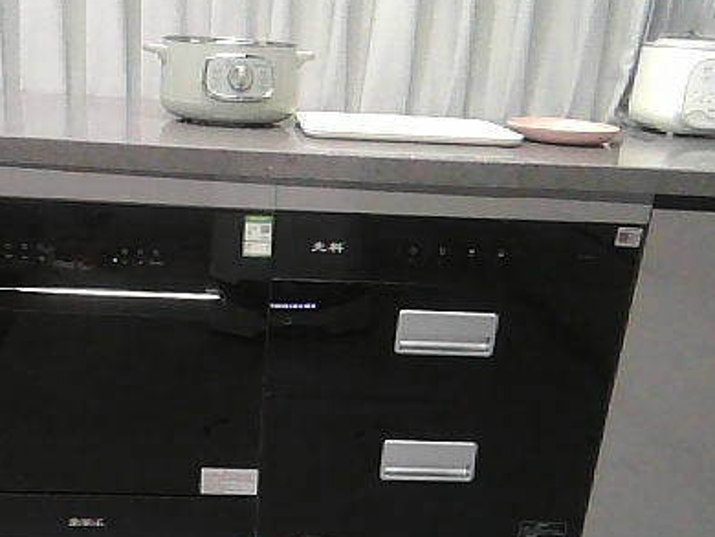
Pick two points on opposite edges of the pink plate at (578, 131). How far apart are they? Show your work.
Physical size ≈ 18.2 cm
Opposite edges: (516, 131), (618, 131)
Size in the image = 618 - 516 = 102 px
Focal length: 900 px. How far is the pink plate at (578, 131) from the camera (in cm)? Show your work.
Distance from the camera = focal length * physical size / size in the image = 900 * 18.2 / 102 = 160.6 cm
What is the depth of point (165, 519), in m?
1.599
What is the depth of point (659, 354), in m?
1.524
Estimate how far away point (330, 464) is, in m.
1.576
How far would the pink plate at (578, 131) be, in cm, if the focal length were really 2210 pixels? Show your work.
Distance from the camera = focal length * physical size / size in the image = 2210 * 18.2 / 102 = 394.3 cm
